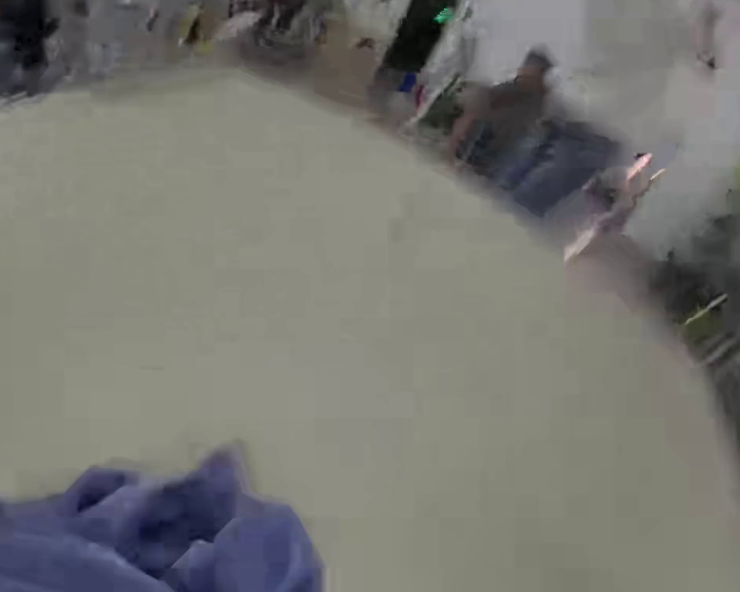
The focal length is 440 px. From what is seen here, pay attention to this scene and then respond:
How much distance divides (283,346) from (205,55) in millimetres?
4757

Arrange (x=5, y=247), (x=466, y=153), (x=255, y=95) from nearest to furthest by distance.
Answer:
(x=5, y=247)
(x=255, y=95)
(x=466, y=153)

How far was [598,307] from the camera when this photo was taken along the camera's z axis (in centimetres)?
112.9

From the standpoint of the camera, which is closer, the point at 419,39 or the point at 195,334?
the point at 195,334

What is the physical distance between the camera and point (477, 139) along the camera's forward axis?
13.081ft

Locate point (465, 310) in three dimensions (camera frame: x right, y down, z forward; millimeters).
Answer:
(142, 17, 665)

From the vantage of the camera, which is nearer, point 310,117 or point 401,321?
point 401,321

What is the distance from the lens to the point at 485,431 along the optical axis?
18.87 inches

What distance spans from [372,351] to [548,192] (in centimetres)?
147.0

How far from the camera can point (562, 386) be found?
66.4 cm

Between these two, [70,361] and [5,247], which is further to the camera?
[5,247]

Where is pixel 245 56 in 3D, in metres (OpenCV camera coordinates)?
(-1.107, -2.562, 4.206)

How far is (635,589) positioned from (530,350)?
38.3 cm

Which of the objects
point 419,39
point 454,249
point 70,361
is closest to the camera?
point 70,361

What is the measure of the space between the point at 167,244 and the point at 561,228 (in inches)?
186.73

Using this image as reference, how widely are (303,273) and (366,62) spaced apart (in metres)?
6.59

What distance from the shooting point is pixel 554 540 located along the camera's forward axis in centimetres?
41.3

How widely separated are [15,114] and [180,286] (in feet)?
1.89

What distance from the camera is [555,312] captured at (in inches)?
34.94

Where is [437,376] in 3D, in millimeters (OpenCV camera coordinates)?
(79, 89, 507)

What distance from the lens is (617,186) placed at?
6624 mm

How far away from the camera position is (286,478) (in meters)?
0.31

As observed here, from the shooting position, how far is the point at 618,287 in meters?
4.18
